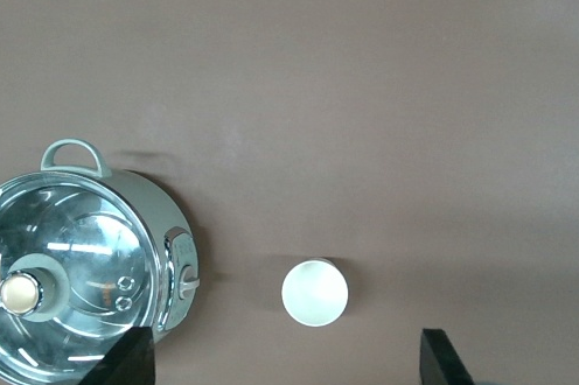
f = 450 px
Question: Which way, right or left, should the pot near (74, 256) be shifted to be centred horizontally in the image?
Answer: Right

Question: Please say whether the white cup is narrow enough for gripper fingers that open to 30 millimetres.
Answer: No

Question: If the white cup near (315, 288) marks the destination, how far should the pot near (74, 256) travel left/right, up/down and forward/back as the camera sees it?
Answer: Right by 304 millimetres, down by 32 millimetres, back by 34 millimetres

